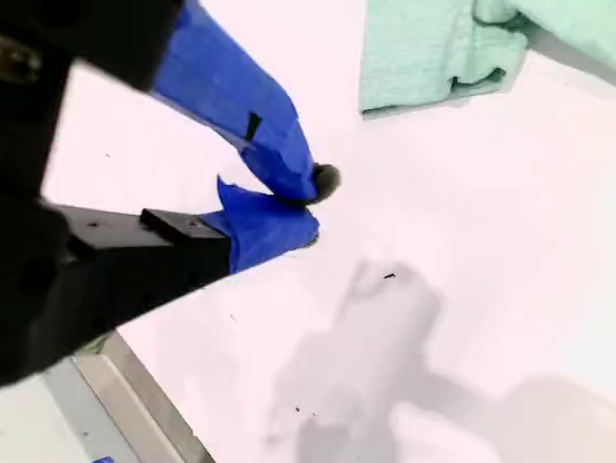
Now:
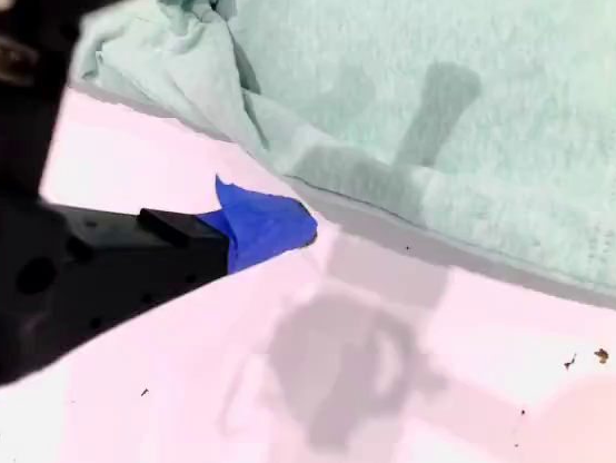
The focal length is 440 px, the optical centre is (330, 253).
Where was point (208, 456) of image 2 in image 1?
[477, 364]
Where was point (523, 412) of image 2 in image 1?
out of view
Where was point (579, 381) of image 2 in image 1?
out of view
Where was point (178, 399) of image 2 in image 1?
[441, 291]
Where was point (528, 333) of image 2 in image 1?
out of view
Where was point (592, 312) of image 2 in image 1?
out of view
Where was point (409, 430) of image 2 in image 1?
out of view
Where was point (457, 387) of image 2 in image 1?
out of view
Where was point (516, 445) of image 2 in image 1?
out of view
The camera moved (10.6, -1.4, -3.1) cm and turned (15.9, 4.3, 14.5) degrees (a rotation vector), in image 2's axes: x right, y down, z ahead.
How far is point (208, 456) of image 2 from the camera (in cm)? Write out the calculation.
Same point in image 1: (477, 364)
Lens distortion: small
Corrected for the turn = (477, 364) rotated by (-15.9, -4.3, -14.5) degrees = (495, 459)
Disparity in x = 495 - 208 = 287 px
Pixels from centre = 495 - 330 = 165 px
Depth = (focal length × move right - pixels from centre × move ahead) / disparity = (440 × 10.6 - 165 × (-3.1)) / 287 = (4664 - (-511.5)) / 287 = 5175.5 / 287 = 18.0 cm
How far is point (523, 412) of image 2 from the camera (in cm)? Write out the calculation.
Same point in image 1: out of view, so can't triangulate
Depth ≈ 11.7 cm
